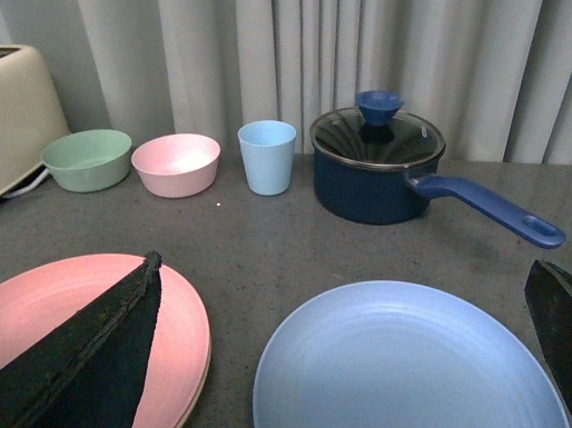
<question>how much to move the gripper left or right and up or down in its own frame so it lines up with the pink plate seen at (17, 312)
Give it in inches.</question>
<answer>left by 10.6 in; down by 9.5 in</answer>
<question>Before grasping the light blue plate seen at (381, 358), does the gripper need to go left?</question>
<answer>no</answer>
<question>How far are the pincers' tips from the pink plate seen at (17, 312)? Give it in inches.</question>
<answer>16.4 in</answer>
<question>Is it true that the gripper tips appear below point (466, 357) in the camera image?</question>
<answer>no</answer>
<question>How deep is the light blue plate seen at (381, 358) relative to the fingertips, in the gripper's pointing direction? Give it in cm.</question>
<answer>17.2 cm</answer>
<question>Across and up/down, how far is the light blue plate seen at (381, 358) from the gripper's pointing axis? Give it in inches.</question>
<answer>right by 2.3 in; down by 10.1 in</answer>
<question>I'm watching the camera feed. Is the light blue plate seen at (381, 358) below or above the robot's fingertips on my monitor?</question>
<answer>below</answer>
